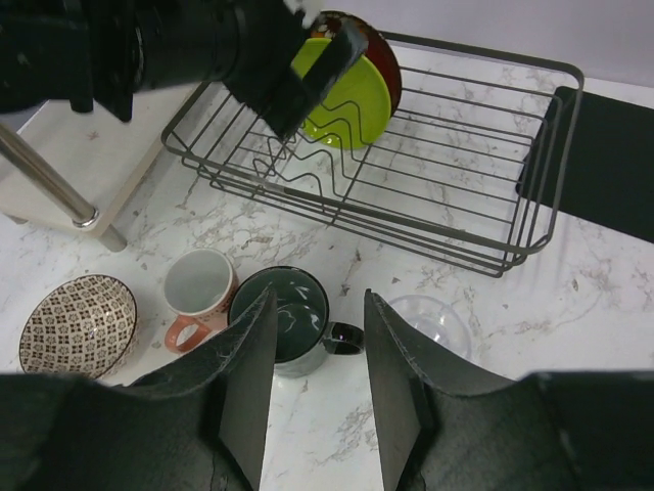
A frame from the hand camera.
Depth of the spot at pixel column 239, row 425 from the viewer?
Approx. 8.2cm

Depth of the spot at pixel column 425, row 476 from the viewer?
Approx. 6.8cm

Depth of the spot at pixel column 511, row 147 from the viewer?
Approx. 52.4cm

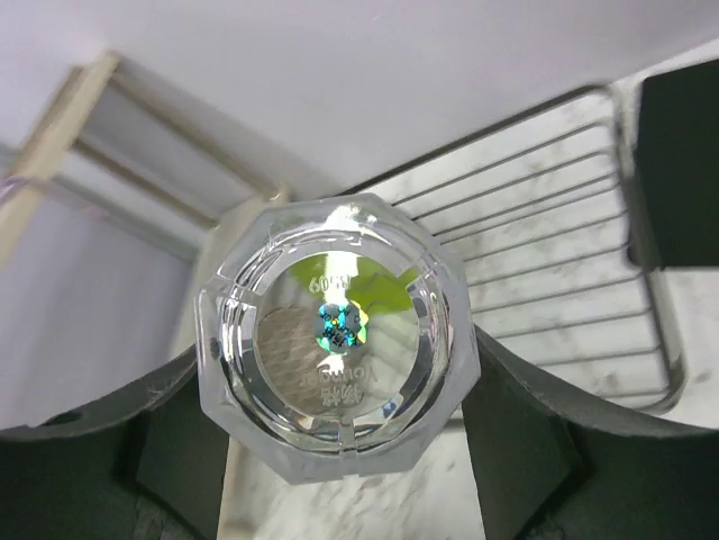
Depth of the spot at pixel column 208, row 524 from the viewer?
Approx. 10.8cm

Depth of the spot at pixel column 590, row 39 from the viewer?
Approx. 43.0cm

Depth of the spot at pixel column 316, row 271 from the viewer?
Approx. 10.2cm

